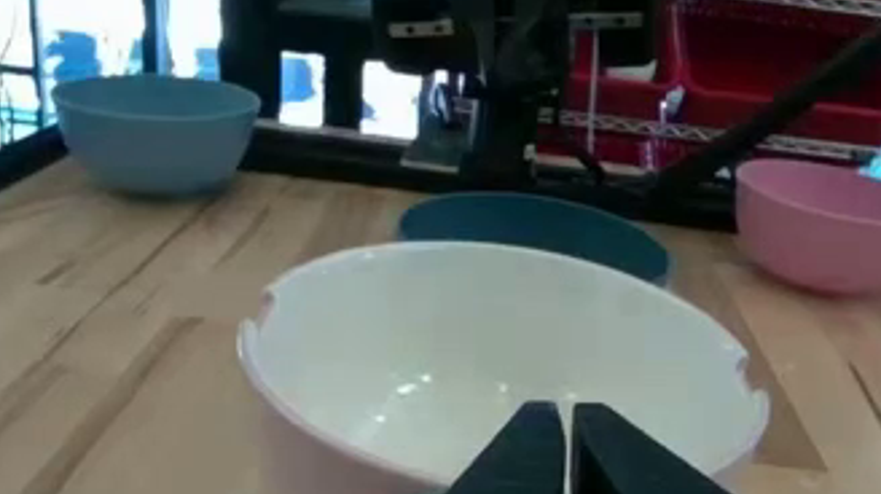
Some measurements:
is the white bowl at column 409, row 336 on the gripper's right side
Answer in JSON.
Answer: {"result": false}
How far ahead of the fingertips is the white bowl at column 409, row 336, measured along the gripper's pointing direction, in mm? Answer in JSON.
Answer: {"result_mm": 251}
